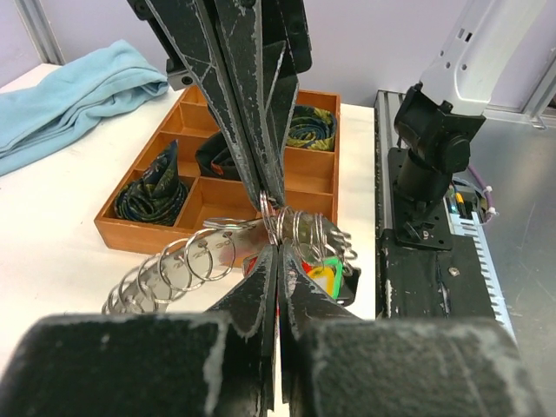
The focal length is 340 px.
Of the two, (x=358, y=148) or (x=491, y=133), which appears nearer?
(x=358, y=148)

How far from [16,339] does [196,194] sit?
0.731 feet

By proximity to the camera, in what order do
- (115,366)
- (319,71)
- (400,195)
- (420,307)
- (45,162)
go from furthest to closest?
(319,71) > (45,162) > (400,195) > (420,307) > (115,366)

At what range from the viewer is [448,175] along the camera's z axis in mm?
416

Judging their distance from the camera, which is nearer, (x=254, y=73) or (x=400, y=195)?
(x=254, y=73)

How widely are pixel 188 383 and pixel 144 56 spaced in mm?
819

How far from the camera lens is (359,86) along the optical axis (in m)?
0.694

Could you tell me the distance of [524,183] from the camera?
20.01 inches

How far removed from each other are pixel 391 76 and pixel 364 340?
2.380 ft

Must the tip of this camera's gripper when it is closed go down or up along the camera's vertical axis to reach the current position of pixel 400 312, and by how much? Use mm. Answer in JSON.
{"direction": "down", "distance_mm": 89}

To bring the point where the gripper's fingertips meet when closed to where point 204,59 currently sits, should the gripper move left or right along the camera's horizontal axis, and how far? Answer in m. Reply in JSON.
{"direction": "left", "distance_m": 0.027}

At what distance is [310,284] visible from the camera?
10.0cm

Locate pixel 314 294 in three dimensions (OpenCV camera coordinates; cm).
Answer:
(0.9, 2.3, 9.2)

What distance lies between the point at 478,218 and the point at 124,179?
45.8 cm

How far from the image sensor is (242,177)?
0.140 m

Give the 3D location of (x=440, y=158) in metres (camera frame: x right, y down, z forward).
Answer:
(0.175, -0.055, 0.377)

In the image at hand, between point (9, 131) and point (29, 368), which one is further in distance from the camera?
point (9, 131)

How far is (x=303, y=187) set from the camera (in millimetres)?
474

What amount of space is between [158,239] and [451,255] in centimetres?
33.7

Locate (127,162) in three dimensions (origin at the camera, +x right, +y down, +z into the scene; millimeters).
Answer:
(-232, -67, 502)

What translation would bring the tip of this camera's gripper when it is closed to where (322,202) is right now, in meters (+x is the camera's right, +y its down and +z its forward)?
(0.050, -0.025, 0.261)

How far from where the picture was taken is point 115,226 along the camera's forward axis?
1.176 ft

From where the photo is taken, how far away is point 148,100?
24.64 inches

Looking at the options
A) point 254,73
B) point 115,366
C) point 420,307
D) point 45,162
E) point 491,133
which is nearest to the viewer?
point 115,366

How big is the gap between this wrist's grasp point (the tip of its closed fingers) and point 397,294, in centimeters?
26.1

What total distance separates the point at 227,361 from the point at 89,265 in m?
0.402

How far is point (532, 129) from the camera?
2.038ft
